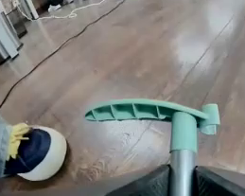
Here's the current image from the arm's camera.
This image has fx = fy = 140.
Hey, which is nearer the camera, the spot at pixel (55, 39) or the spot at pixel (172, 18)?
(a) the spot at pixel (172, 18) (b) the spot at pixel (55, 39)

a

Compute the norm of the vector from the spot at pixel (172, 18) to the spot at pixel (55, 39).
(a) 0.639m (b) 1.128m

a

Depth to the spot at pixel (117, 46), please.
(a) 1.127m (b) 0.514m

b

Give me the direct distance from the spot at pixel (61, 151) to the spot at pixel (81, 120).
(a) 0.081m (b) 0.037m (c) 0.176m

a

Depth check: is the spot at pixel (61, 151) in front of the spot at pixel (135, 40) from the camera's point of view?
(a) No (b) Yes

b

